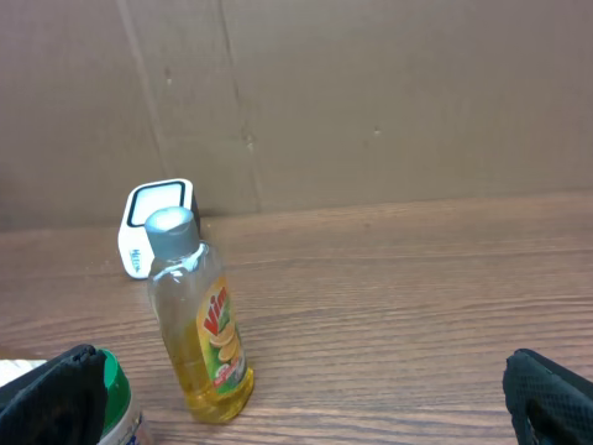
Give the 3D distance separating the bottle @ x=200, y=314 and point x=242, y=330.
around 0.14 m
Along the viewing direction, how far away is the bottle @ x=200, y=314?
around 0.27 m
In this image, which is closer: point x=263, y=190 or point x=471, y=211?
point x=471, y=211
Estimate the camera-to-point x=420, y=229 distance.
around 0.53 m
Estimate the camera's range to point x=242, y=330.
around 0.40 m
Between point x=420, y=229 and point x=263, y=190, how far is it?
around 0.25 m
